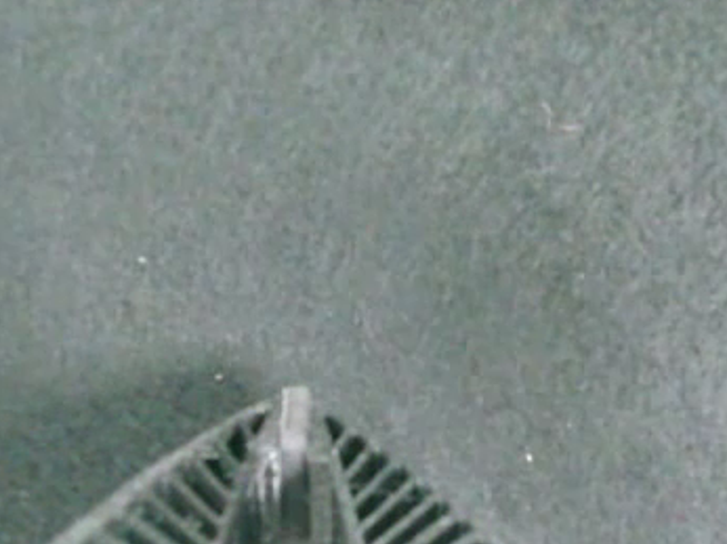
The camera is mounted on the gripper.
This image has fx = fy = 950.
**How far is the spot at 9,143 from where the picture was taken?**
around 14.7 cm

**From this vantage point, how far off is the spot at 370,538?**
around 10.6 cm

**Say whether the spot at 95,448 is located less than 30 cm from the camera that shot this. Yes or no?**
yes

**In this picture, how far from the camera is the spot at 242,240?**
around 13.9 cm

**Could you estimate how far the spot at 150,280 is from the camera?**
around 14.1 cm

